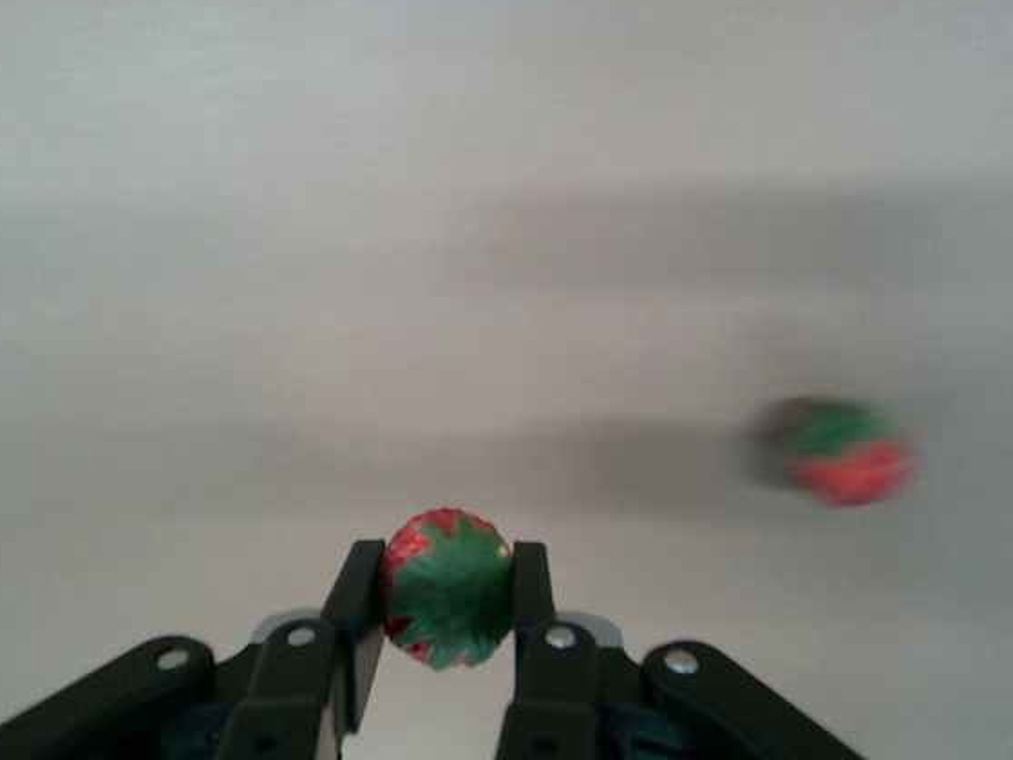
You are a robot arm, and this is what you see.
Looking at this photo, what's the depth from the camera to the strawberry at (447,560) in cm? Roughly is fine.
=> 14 cm.
